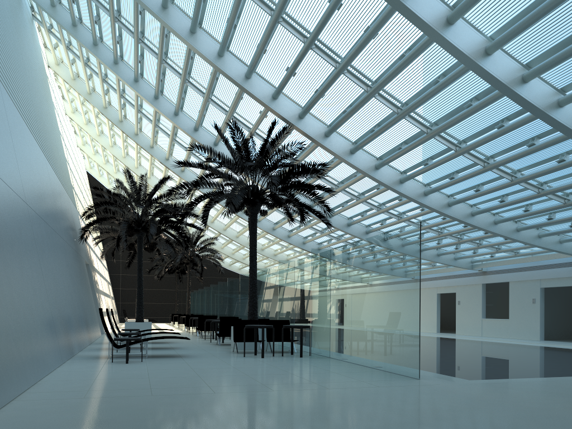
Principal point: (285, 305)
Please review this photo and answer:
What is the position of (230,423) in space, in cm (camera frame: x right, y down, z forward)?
(-54, 117, 481)

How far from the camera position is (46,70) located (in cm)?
2194

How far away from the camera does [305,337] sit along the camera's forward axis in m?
13.6

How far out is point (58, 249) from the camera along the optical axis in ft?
42.8

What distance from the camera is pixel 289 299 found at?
14568mm

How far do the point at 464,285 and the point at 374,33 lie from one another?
17.7m

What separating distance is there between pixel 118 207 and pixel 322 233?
10.2 metres

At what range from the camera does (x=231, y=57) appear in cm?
1412

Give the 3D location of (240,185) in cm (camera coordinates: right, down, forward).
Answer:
(-126, -331, 1345)

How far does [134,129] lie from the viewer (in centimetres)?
2496

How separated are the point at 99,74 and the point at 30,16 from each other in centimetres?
319

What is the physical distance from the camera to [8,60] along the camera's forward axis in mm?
11463

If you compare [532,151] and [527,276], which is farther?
[527,276]

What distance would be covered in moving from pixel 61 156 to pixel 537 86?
17714 mm

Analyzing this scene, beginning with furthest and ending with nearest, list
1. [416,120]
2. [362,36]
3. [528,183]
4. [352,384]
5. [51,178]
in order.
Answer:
[51,178] → [528,183] → [416,120] → [362,36] → [352,384]

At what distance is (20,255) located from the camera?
26.5 feet

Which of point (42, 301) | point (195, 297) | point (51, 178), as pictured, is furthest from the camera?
point (195, 297)

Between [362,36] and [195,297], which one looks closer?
[362,36]

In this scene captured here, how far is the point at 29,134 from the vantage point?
12280 millimetres

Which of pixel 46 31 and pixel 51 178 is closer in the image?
pixel 51 178

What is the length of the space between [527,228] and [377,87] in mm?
8167

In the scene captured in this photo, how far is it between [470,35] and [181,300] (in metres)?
37.4

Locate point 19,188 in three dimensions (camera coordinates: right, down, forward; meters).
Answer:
(-5.08, -2.22, 9.28)
